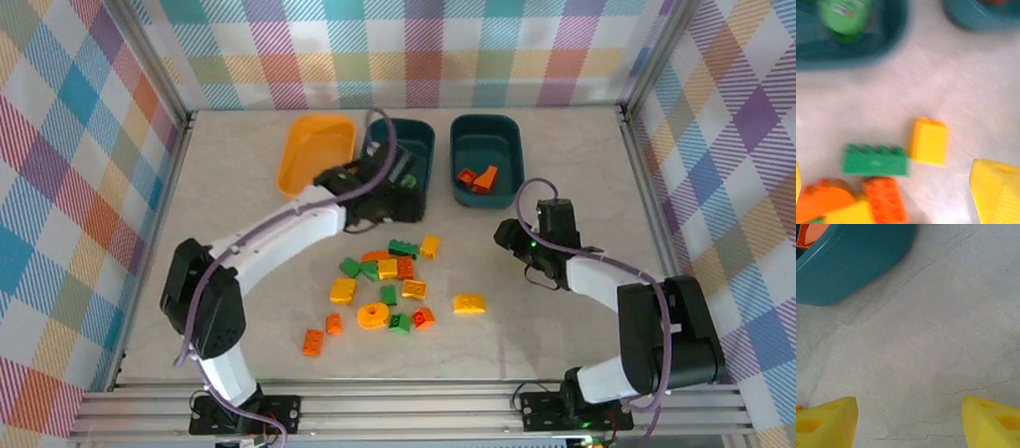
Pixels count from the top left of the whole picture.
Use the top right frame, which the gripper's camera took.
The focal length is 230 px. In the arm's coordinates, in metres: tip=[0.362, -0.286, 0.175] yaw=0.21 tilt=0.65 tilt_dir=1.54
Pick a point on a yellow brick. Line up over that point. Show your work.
Yellow brick: at (928, 141)
Going straight down, the gripper lands at: (858, 143)
Offset right in the image ≈ 0.066 m
Offset up in the image ≈ 0.003 m
Image right, in the arm's axes = (cos(yaw), sin(yaw)) = (cos(0.21), sin(0.21)) = (0.978, 0.208)
Image up, in the arm's axes = (-sin(yaw), cos(yaw)) = (-0.208, 0.978)
Move = offset right · image right + offset up · image up = 0.066 · (0.978, 0.208) + 0.003 · (-0.208, 0.978) = (0.064, 0.017) m
New position = tip + move = (0.362, -0.286) + (0.064, 0.017) = (0.426, -0.269) m
Length of the move = √(0.064² + 0.017²) = 0.066 m
Lined up before moving (within 0.02 m)? 0.066 ≥ 0.02, so no
